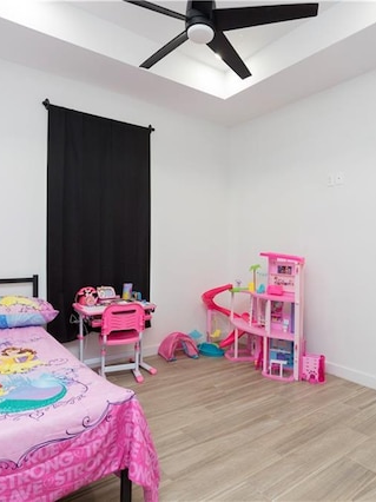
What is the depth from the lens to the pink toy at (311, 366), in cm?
324.8
